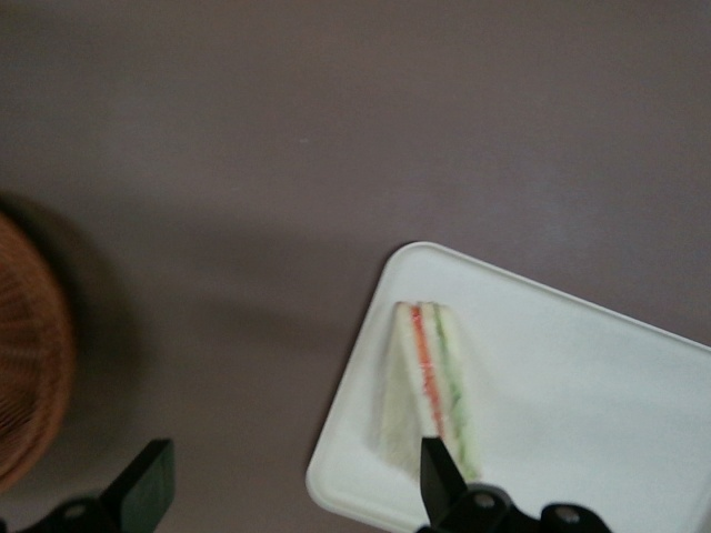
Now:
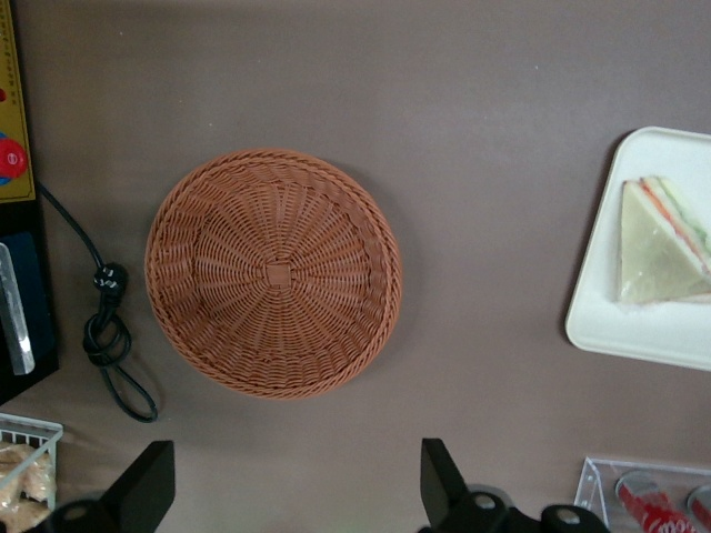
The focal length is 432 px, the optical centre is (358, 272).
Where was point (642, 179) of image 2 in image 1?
[419, 304]
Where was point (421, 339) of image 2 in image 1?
[124, 453]
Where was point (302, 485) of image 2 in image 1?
out of view
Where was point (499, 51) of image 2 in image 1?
[262, 111]
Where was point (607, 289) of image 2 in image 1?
[367, 432]
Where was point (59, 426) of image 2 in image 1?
out of view
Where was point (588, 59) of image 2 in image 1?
[369, 144]
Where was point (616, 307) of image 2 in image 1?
[376, 456]
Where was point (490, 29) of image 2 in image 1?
[254, 82]
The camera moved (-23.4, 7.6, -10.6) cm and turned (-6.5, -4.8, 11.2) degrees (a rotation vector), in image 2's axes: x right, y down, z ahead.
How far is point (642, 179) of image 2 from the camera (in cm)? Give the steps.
Same point in image 1: (419, 304)
Lens distortion: small
Corrected for the turn = (419, 304) rotated by (6.5, 4.8, -11.2) degrees = (457, 239)
Shift in x = 457 - 642 = -185 px
Pixels from centre = 457 - 358 = 99 px
Depth = (focal length · move right - pixels from centre · move ahead) / shift = (432 · (-23.4) - 99 · (-10.6)) / (-185) = (-10108.8 - (-1049.4)) / (-185) = -9059.4 / (-185) = 49.0 cm
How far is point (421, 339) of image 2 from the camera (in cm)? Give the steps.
Same point in image 1: (124, 453)
Lens distortion: small
Corrected for the turn = (124, 453) rotated by (6.5, 4.8, -11.2) degrees = (209, 427)
Shift in x = 209 - 421 = -212 px
Pixels from centre = 209 - 358 = -149 px
Depth = (focal length · move right - pixels from centre · move ahead) / shift = (432 · (-23.4) - (-149) · (-10.6)) / (-212) = (-10108.8 - 1579.4) / (-212) = -11688.2 / (-212) = 55.1 cm
